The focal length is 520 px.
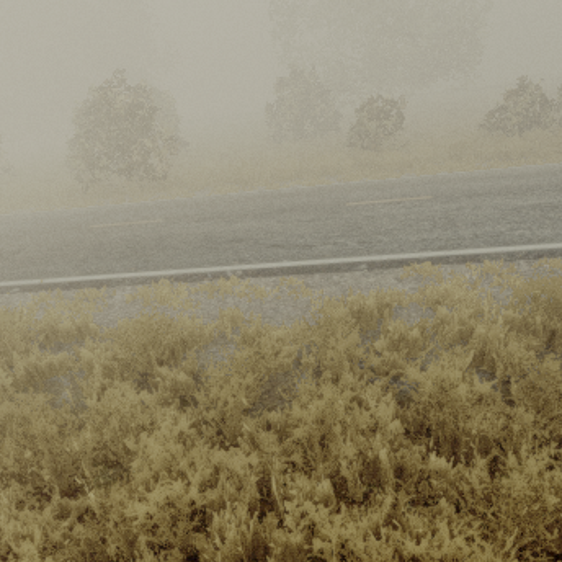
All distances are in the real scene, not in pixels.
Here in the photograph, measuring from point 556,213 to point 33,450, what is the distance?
371 inches

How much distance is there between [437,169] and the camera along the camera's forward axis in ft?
56.1

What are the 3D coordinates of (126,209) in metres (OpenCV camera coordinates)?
(-4.18, -1.86, 14.10)

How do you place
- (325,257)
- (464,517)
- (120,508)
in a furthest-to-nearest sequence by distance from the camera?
(325,257) → (464,517) → (120,508)

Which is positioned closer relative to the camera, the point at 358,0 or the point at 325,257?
the point at 325,257

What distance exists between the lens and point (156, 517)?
10.5 feet

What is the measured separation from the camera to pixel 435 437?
4550 mm

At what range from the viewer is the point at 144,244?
10316 mm

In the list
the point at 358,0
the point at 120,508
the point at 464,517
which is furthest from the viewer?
the point at 358,0

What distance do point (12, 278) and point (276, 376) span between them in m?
6.00

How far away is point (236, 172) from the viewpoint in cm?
1858

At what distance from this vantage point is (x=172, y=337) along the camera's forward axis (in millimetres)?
5574

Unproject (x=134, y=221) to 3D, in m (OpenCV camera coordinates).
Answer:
(-3.47, -1.36, 12.33)

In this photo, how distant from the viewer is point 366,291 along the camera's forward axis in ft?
25.4

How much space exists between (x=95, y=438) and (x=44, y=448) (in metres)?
0.42

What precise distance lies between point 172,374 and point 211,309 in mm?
2420

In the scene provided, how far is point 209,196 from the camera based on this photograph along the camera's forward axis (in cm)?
1524

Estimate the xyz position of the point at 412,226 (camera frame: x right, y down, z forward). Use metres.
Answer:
(2.26, -0.88, 10.06)

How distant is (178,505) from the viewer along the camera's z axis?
10.8 feet

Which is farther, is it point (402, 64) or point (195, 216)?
point (402, 64)

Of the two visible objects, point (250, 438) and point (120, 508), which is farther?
point (250, 438)
